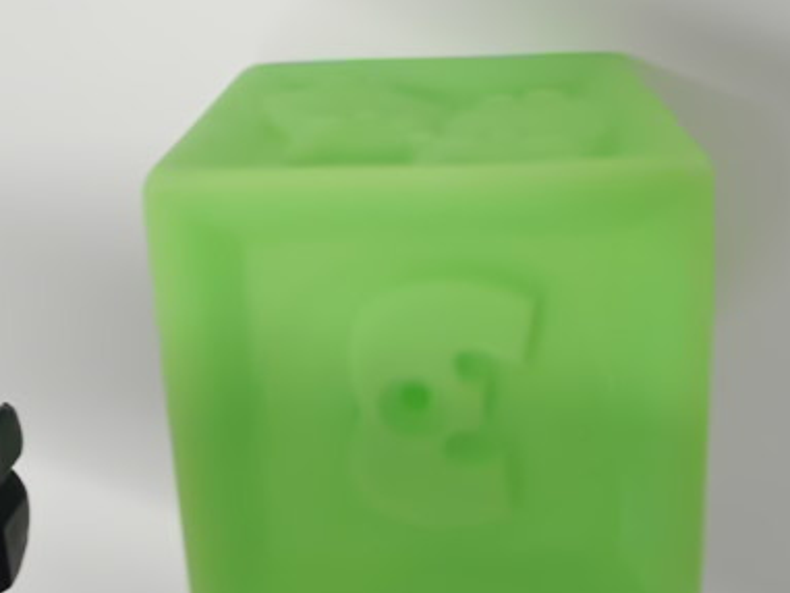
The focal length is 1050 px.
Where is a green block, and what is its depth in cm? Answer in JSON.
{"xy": [434, 268], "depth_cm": 9.8}
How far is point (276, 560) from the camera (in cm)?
10.6
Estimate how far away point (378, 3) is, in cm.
14.2
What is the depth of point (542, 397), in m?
0.102
